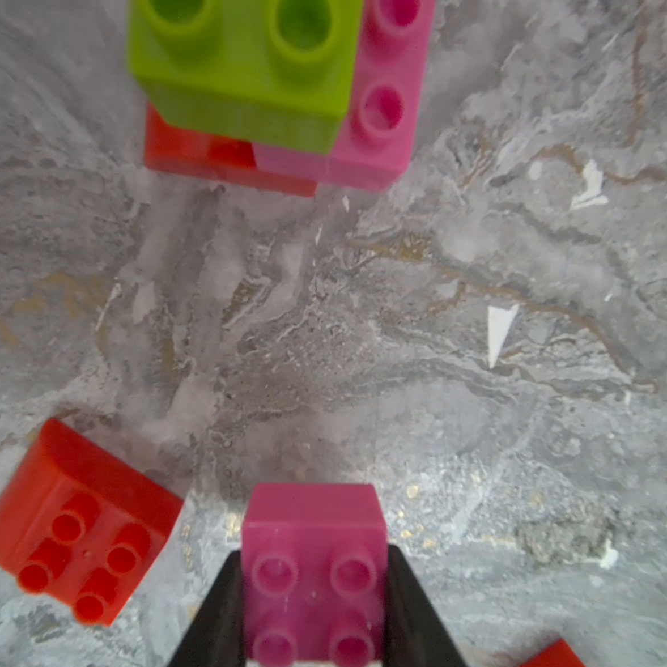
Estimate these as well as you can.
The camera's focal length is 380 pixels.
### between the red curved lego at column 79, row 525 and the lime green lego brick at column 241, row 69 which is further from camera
The red curved lego

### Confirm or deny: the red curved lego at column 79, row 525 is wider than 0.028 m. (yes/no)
Yes

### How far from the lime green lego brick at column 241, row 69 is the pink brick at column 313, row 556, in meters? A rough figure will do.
0.08 m

